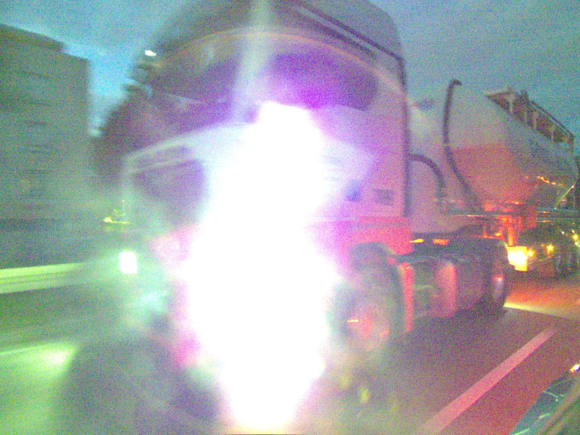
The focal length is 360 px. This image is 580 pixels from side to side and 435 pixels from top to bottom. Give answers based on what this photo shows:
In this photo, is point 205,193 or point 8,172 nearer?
point 205,193

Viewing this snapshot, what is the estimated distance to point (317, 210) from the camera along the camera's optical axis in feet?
9.44

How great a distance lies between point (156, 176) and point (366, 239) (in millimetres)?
2510

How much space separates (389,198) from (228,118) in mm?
1712

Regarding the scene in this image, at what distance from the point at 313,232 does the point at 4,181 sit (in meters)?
29.9

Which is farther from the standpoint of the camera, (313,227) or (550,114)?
(550,114)

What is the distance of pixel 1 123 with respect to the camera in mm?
24085

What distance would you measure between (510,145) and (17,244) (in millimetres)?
26565

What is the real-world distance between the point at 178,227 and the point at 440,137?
15.7ft

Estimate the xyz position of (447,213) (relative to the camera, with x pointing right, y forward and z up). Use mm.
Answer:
(2623, 6221, 70)

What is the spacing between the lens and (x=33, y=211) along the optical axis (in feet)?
73.9

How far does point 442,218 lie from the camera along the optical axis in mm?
6182

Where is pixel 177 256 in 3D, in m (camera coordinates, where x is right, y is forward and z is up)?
(-1.18, 3.70, -0.39)

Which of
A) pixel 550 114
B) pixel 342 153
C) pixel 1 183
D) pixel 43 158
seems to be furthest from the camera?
pixel 43 158

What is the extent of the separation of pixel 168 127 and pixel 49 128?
1115 inches

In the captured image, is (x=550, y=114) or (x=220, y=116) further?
(x=550, y=114)

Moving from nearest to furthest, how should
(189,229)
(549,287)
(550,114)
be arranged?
1. (189,229)
2. (549,287)
3. (550,114)

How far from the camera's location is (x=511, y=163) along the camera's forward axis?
6.44 metres

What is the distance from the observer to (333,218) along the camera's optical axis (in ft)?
9.71

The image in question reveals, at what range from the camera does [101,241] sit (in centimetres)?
611

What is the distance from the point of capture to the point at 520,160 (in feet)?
21.2

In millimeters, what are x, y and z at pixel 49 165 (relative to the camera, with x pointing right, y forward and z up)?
(-18281, 26108, 3798)

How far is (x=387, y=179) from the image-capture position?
11.6ft
